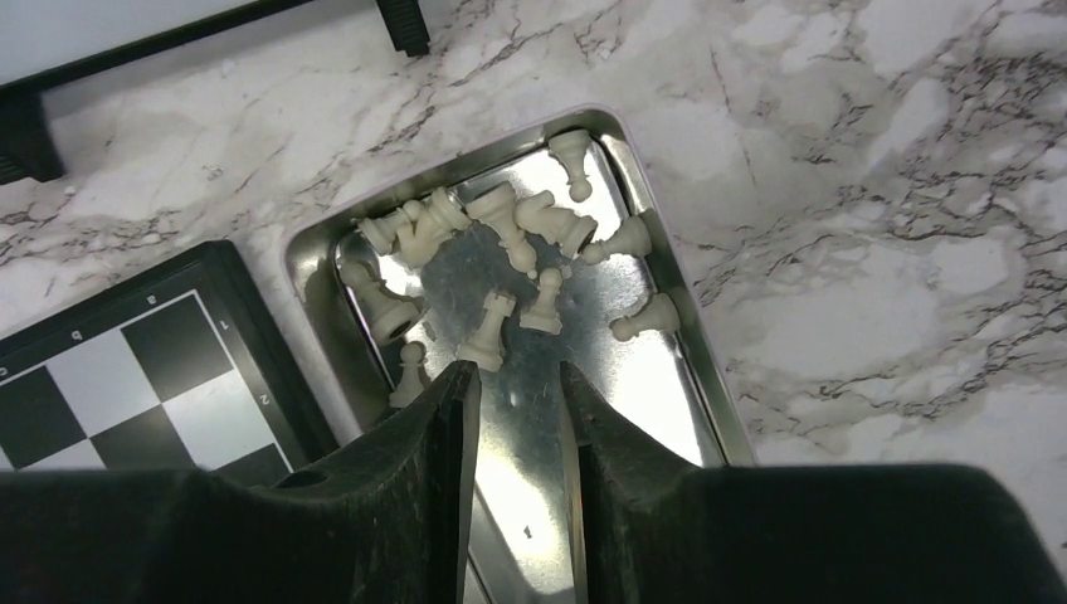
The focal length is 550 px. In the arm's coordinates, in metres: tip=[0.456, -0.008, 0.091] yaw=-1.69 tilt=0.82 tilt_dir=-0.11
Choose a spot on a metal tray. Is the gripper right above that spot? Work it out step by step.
Metal tray: at (653, 371)
Spot straight below the gripper: (526, 343)
Error right in the image ≈ 0.051 m
Error up in the image ≈ -0.013 m
Image right, in the arm's axes = (cos(yaw), sin(yaw)) = (cos(-1.69), sin(-1.69)) = (-0.119, -0.993)
Image up, in the arm's axes = (-sin(yaw), cos(yaw)) = (0.993, -0.119)
Move = error right × image right + error up × image up = 0.051 × (-0.119, -0.993) + (-0.013) × (0.993, -0.119) = (-0.019, -0.049) m
Target = tip + move = (0.456, -0.008) + (-0.019, -0.049) = (0.437, -0.057) m
Length of the move = √((-0.019)² + (-0.049)²) = 0.053 m
Lined up (within 0.02 m)? 0.053 ≥ 0.02, so no
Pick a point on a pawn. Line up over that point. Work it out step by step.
Pawn: at (657, 317)
Spot straight below the gripper: (526, 343)
Error right in the image ≈ 0.050 m
Error up in the image ≈ 0.010 m
Image right, in the arm's axes = (cos(yaw), sin(yaw)) = (cos(-1.69), sin(-1.69)) = (-0.119, -0.993)
Image up, in the arm's axes = (-sin(yaw), cos(yaw)) = (0.993, -0.119)
Move = error right × image right + error up × image up = 0.050 × (-0.119, -0.993) + 0.010 × (0.993, -0.119) = (0.004, -0.051) m
Target = tip + move = (0.456, -0.008) + (0.004, -0.051) = (0.460, -0.059) m
Length of the move = √(0.004² + (-0.051)²) = 0.051 m
Already lined up (within 0.02 m)? 0.051 ≥ 0.02, so no
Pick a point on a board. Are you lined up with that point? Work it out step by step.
Board: at (154, 383)
Spot straight below the gripper: (526, 343)
Error right in the image ≈ -0.139 m
Error up in the image ≈ -0.013 m
Image right, in the arm's axes = (cos(yaw), sin(yaw)) = (cos(-1.69), sin(-1.69)) = (-0.119, -0.993)
Image up, in the arm's axes = (-sin(yaw), cos(yaw)) = (0.993, -0.119)
Move = error right × image right + error up × image up = -0.139 × (-0.119, -0.993) + (-0.013) × (0.993, -0.119) = (0.004, 0.140) m
Target = tip + move = (0.456, -0.008) + (0.004, 0.140) = (0.460, 0.132) m
Length of the move = √(0.004² + 0.140²) = 0.140 m
Lined up (within 0.02 m)? 0.140 ≥ 0.02, so no
